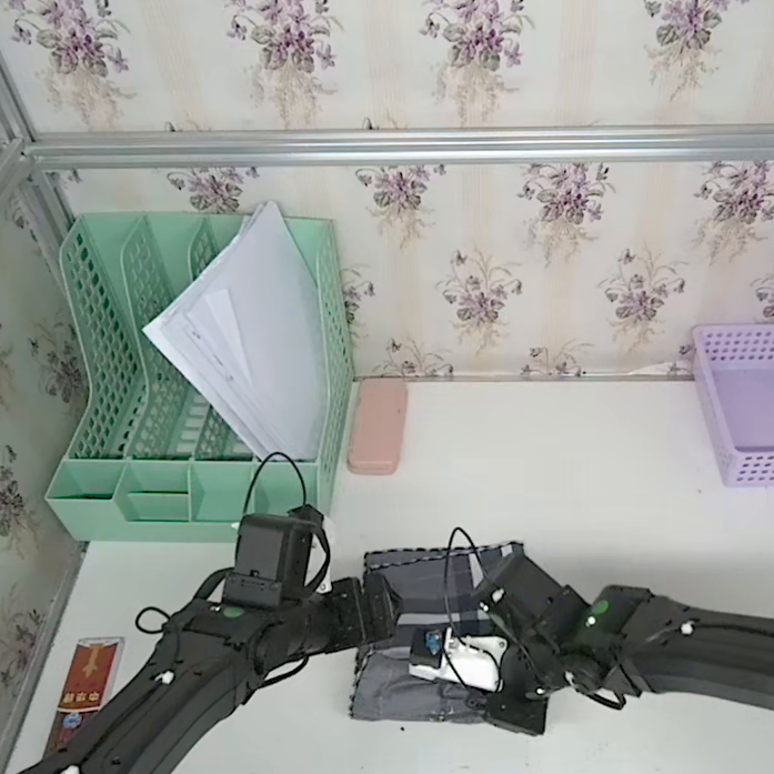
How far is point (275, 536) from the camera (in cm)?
68.2
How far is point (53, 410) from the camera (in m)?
1.08
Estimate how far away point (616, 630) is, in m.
0.64
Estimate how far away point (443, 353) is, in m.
1.24
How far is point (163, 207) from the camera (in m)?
1.04
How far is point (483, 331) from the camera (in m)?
1.22
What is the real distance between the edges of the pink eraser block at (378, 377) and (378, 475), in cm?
17.9
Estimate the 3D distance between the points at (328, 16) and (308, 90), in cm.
8.7
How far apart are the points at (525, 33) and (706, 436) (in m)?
0.58
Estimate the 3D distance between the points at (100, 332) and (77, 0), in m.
0.41
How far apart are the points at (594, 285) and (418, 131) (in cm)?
33.3
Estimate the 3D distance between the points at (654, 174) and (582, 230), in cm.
11.7
